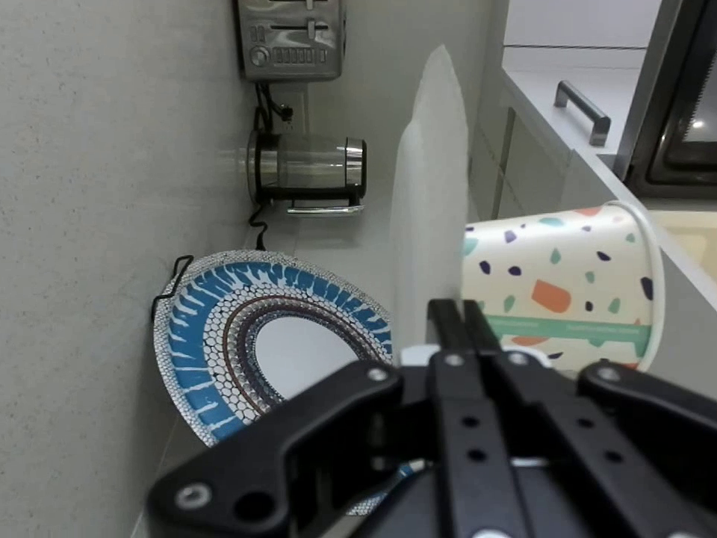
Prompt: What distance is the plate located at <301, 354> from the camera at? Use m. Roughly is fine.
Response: Around 0.73 m.

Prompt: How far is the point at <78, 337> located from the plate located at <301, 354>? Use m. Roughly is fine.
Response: Around 0.31 m, point to point.

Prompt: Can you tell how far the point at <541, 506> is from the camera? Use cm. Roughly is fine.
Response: About 9 cm.

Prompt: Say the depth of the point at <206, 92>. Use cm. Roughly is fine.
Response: The point at <206, 92> sits about 83 cm away.

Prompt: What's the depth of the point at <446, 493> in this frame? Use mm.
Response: That's 79 mm.

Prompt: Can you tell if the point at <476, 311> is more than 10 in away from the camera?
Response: no

